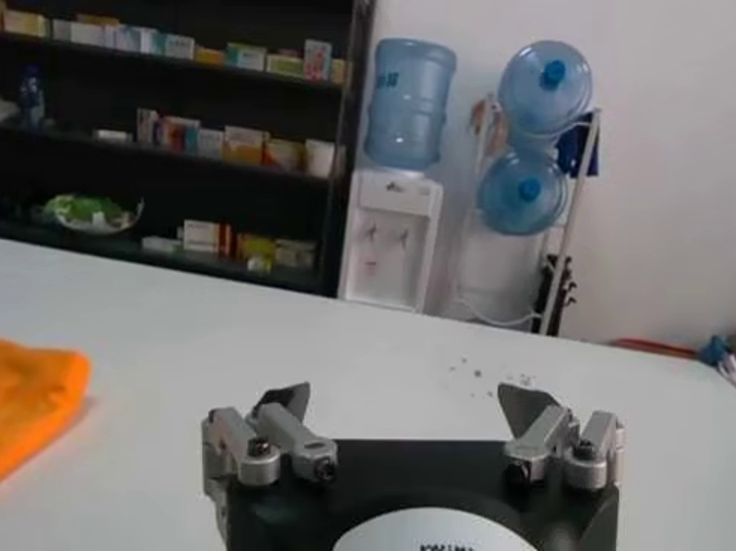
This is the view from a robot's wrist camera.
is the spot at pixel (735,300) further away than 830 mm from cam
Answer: Yes.
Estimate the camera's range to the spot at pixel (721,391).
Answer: It's roughly 609 mm from the lens.
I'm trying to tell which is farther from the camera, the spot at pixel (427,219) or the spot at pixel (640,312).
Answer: Looks like the spot at pixel (640,312).
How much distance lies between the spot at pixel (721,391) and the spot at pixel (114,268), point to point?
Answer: Roughly 837 mm.
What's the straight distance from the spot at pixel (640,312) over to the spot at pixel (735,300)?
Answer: 358 mm or so.
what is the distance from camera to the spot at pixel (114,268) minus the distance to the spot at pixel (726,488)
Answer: 299 mm more distance.
